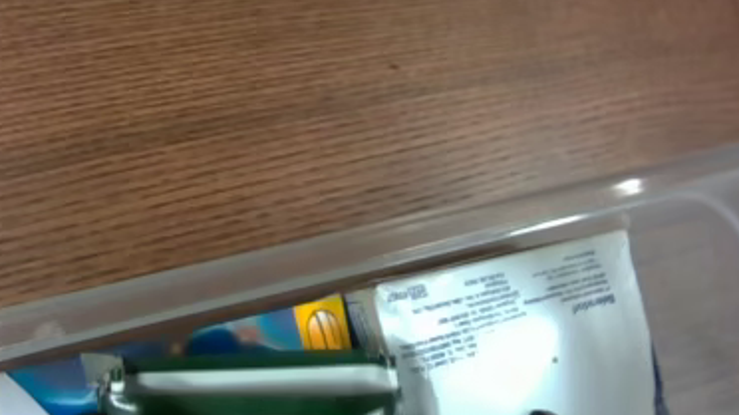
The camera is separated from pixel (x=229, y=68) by 18.8 cm.
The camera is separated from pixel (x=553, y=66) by 23.1 cm.
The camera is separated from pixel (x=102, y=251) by 16.7 cm.
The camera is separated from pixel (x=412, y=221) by 20.1 cm.
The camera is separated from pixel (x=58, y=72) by 17.1 cm.
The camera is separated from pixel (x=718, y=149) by 25.3 cm.
